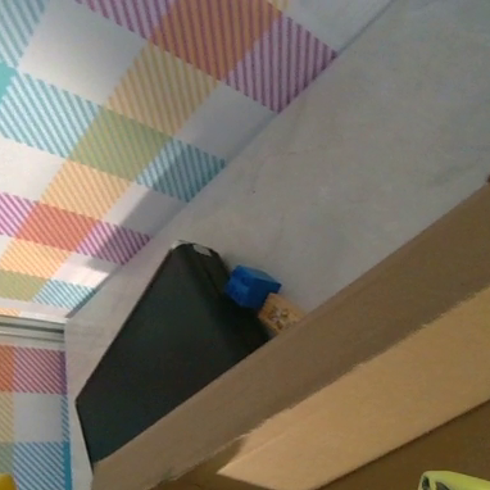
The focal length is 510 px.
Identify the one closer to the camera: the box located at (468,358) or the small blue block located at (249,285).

It looks like the box is nearer.

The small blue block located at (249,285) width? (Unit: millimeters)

Somewhere near 42 millimeters.

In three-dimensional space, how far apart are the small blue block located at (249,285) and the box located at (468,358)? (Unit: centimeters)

Just about 24.1 centimeters.

